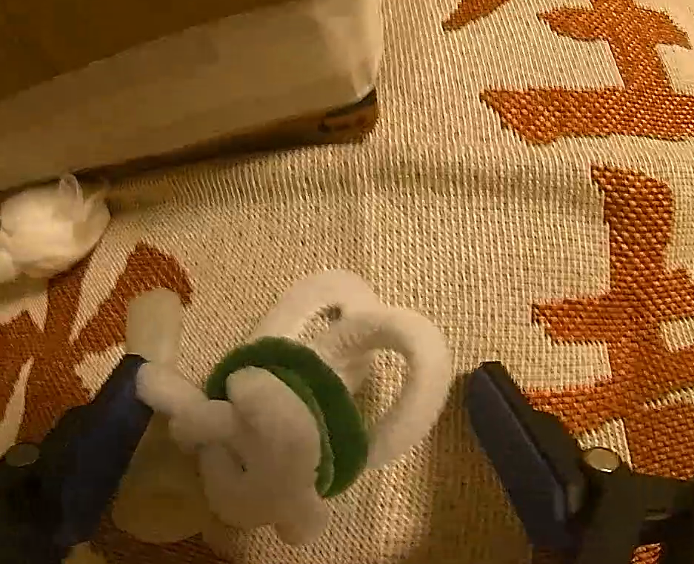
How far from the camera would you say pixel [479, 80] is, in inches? Somewhere near 5.9 in.
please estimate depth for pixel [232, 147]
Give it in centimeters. Maybe 14.3 cm.
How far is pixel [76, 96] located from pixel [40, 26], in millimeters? Approximately 27 mm.
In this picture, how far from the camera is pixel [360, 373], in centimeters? Estimated at 12.2 cm.
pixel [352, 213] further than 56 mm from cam Yes
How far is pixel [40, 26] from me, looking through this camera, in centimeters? It's roughly 7.8 cm from the lens.
